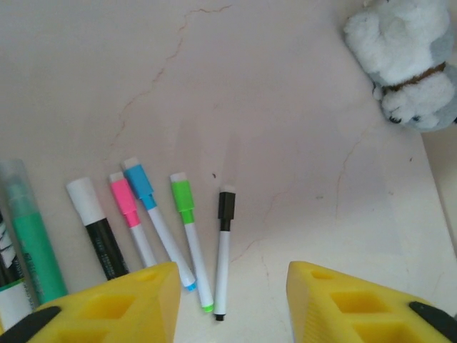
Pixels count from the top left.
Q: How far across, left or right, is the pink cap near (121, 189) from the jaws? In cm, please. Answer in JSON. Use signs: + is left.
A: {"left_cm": 8}
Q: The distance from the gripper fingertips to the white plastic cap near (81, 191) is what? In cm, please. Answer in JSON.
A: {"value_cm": 14}
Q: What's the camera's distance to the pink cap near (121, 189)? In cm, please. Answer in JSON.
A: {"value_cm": 20}
